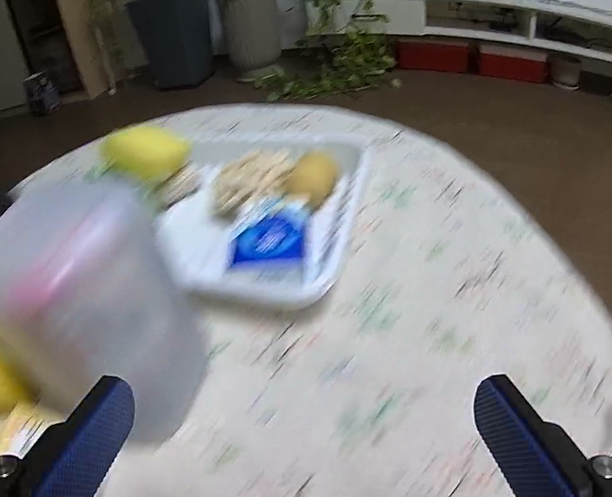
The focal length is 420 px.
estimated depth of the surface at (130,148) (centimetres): 33.5
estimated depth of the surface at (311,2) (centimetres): 152.7
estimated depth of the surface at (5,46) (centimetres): 198.8
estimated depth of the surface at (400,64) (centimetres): 177.2
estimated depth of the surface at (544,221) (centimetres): 96.9
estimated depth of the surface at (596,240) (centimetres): 90.0
